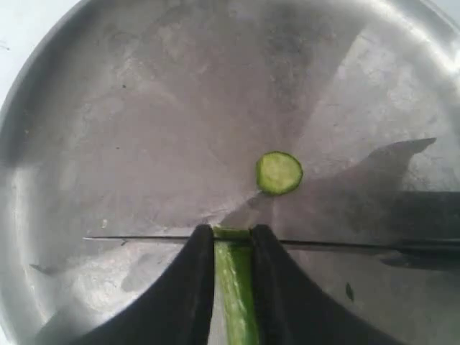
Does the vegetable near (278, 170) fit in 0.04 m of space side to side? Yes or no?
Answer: Yes.
